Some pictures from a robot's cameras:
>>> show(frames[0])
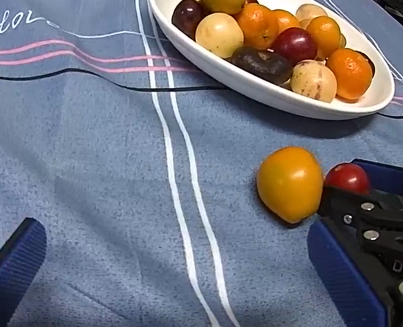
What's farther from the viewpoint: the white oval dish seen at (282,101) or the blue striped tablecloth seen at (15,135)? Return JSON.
{"estimate": "white oval dish"}
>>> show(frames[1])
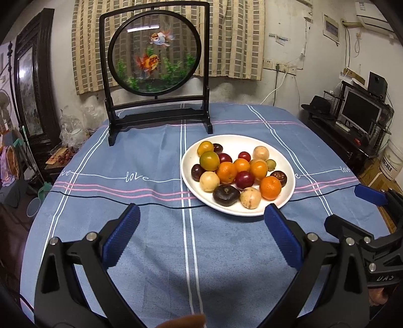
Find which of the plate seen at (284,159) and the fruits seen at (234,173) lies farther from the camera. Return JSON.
{"estimate": "plate"}
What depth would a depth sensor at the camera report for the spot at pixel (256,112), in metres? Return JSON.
{"estimate_m": 0.610}
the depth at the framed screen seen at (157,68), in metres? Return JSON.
{"estimate_m": 0.416}
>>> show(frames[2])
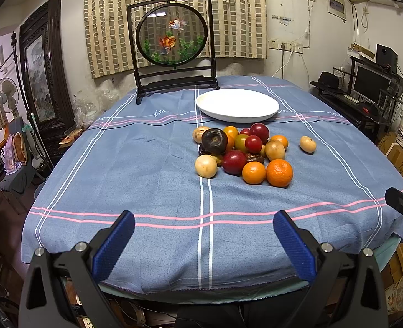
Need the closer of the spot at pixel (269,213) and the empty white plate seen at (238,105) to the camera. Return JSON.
{"estimate": "spot at pixel (269,213)"}
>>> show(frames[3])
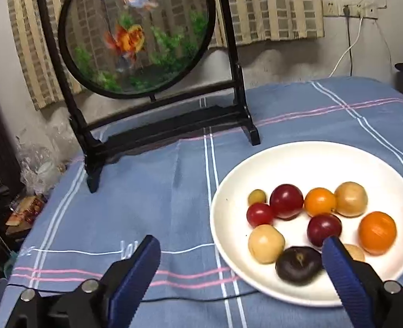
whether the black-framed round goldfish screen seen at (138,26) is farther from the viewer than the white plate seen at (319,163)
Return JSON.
{"estimate": true}
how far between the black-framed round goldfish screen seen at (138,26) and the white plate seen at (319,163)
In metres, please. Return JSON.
{"estimate_m": 0.387}
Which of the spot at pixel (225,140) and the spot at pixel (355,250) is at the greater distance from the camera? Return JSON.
{"estimate": "spot at pixel (225,140)"}
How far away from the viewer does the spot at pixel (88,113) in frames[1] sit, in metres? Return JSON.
{"estimate_m": 1.026}
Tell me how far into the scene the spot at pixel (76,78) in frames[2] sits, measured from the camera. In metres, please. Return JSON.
{"estimate_m": 1.141}
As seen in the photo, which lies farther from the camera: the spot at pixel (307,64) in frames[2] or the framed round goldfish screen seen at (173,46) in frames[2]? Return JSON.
{"estimate": "spot at pixel (307,64) in frames[2]"}
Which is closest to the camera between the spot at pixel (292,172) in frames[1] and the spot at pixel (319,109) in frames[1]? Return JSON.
{"estimate": "spot at pixel (292,172) in frames[1]"}
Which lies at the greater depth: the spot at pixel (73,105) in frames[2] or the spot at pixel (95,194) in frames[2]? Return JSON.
{"estimate": "spot at pixel (73,105) in frames[2]"}
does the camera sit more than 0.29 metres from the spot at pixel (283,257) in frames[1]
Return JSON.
{"estimate": false}
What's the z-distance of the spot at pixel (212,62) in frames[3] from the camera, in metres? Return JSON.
{"estimate_m": 1.029}
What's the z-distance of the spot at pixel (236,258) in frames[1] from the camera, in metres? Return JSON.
{"estimate_m": 0.202}
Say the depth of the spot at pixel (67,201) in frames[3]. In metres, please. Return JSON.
{"estimate_m": 0.429}
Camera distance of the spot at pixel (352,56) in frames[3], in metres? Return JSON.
{"estimate_m": 0.956}
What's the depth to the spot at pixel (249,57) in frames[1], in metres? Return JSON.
{"estimate_m": 0.859}
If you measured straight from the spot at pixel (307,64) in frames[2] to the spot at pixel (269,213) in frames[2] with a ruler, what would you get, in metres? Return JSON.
{"estimate_m": 1.602}
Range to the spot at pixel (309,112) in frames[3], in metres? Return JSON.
{"estimate_m": 0.463}
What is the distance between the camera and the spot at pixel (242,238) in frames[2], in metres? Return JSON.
{"estimate_m": 0.186}
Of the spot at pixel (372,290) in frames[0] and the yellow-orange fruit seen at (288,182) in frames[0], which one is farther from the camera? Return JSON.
{"estimate": "yellow-orange fruit seen at (288,182) in frames[0]"}
